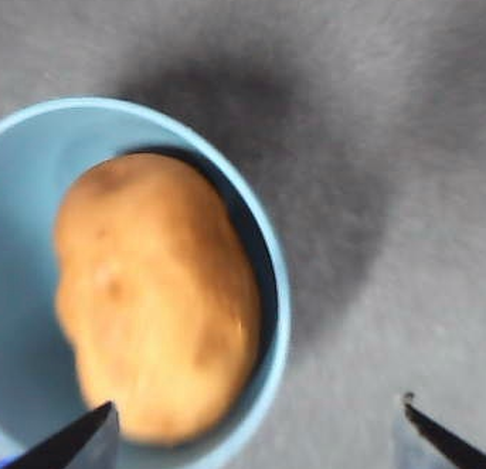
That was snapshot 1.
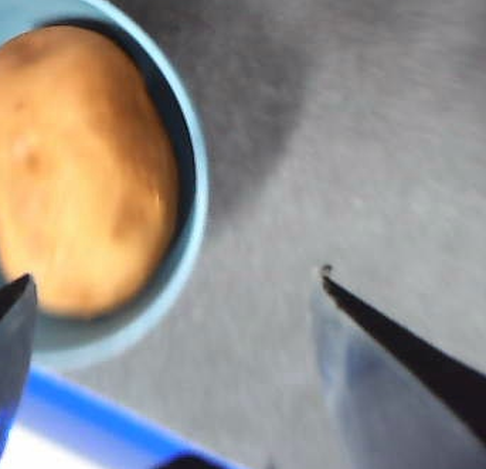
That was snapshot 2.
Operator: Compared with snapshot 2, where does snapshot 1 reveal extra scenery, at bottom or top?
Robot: Top
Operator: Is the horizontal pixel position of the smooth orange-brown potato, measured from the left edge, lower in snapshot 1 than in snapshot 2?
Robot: No
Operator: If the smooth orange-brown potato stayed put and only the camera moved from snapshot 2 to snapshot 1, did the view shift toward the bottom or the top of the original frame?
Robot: The top
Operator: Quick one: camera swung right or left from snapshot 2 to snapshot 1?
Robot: Left
